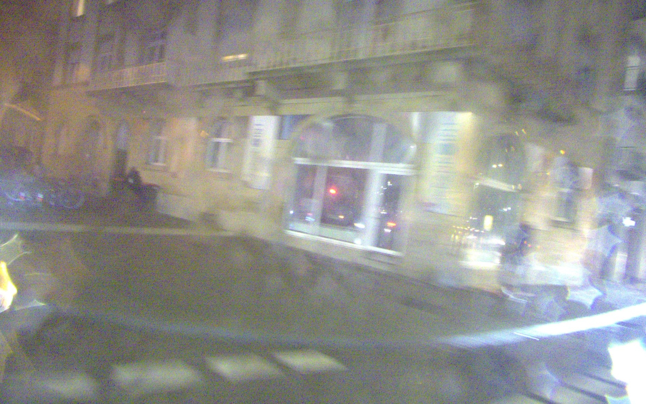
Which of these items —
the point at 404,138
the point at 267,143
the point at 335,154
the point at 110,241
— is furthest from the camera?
the point at 267,143

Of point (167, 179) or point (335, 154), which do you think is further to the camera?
point (167, 179)

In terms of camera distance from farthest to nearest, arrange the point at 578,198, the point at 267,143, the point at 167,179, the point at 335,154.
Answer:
the point at 167,179 → the point at 578,198 → the point at 267,143 → the point at 335,154

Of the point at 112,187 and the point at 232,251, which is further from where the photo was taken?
the point at 112,187

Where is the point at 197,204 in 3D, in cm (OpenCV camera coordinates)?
(-452, -21, 1184)

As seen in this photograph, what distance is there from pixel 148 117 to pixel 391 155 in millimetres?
10781

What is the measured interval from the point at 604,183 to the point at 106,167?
67.1 feet

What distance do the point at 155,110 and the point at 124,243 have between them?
853 cm

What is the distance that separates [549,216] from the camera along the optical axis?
9915mm

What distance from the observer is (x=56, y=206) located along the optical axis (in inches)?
415

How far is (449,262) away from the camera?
7.49 meters

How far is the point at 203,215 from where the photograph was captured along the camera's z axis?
11.7 meters

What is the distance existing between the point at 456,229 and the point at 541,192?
387 cm

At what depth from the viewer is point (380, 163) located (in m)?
8.46

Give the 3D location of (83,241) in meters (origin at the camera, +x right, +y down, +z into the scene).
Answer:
(-4.81, 0.58, 6.64)

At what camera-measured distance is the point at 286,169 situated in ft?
32.1

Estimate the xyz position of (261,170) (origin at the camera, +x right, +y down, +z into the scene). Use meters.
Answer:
(-1.95, -1.20, 10.29)

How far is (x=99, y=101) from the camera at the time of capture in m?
14.8

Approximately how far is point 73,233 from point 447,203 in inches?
323

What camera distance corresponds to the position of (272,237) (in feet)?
32.6

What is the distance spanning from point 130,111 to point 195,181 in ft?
18.7

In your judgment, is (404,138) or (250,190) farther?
(250,190)

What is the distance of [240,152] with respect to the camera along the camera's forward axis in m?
10.8
